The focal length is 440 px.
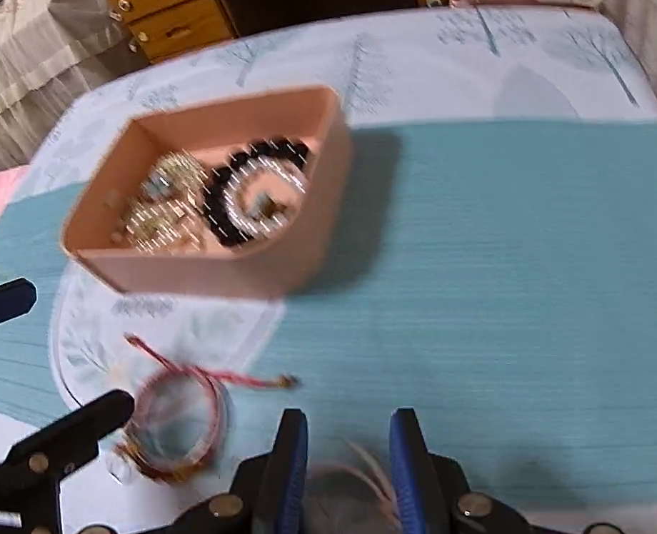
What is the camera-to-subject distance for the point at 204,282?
0.754ft

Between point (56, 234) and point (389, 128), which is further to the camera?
point (56, 234)

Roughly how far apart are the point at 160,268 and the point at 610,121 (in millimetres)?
297

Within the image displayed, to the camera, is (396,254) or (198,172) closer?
(396,254)

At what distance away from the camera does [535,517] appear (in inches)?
5.51

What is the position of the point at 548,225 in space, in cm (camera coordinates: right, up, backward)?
(11.6, 2.4, -21.0)

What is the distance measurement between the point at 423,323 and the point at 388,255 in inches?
1.75

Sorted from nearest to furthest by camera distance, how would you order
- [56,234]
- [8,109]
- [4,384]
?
[4,384], [56,234], [8,109]

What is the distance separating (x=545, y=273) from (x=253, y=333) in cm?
15.3

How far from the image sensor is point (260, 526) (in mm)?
71

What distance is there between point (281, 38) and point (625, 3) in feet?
2.074

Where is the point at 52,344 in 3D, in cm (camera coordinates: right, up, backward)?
(-20.6, -5.2, -27.4)

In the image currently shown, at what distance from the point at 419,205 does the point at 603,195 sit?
108mm

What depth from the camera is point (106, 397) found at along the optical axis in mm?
141

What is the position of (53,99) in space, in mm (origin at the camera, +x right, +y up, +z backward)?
(-968, 611, -1238)

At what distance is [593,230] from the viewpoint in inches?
7.89

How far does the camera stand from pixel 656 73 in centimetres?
40.5

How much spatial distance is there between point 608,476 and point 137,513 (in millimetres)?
228

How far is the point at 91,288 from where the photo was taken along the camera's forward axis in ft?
0.952

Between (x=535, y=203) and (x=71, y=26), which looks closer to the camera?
(x=535, y=203)

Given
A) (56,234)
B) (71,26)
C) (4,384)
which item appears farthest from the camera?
(71,26)

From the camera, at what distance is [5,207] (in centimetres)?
43.4

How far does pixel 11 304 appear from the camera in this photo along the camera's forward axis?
17.1 centimetres
